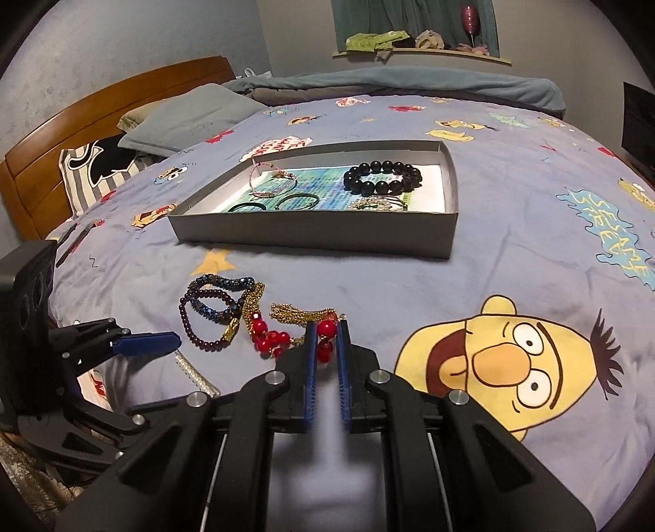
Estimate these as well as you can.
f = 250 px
How far away from the viewer does the spot at pixel (491, 386) sit?
[1] 9.6 centimeters [2] 20.3 centimeters [3] 4.5 centimeters
[1] 9.6 centimeters
Work out whether the spot at pixel (235, 390) or the spot at pixel (324, 233) is the more distant one.
[1] the spot at pixel (235, 390) [2] the spot at pixel (324, 233)
[2] the spot at pixel (324, 233)
What's the camera's distance to the spot at pixel (376, 438)?
[1] 4.4 centimeters [2] 10.2 centimeters [3] 6.7 centimeters
[2] 10.2 centimeters
Where along the depth axis is the spot at pixel (492, 87), counting from the camera?
[1] 71.1 centimeters [2] 40.0 centimeters
[1] 71.1 centimeters
Which has the larger distance to the camera, the spot at pixel (142, 307) or the spot at pixel (465, 173)?
[1] the spot at pixel (465, 173) [2] the spot at pixel (142, 307)
[1] the spot at pixel (465, 173)
Kindly provide the distance between the spot at pixel (142, 307) and the spot at pixel (235, 390).
[1] 15.5 centimeters [2] 7.7 centimeters [3] 3.9 centimeters
[1] 15.5 centimeters
